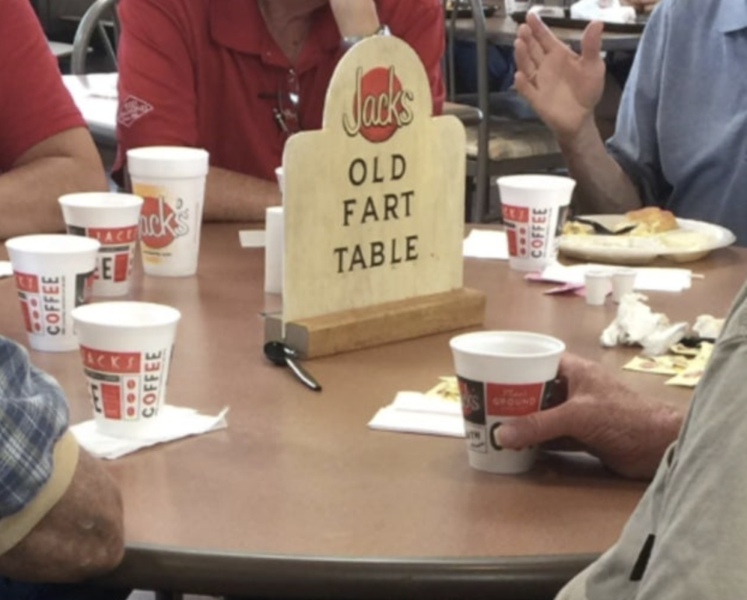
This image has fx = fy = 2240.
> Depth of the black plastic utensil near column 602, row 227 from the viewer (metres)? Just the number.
2.88
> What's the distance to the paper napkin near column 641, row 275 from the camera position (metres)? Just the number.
2.69
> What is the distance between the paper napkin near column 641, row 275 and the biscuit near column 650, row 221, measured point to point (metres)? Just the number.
0.20
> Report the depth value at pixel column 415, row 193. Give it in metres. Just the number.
2.42
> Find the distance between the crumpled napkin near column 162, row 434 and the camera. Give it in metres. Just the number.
2.10
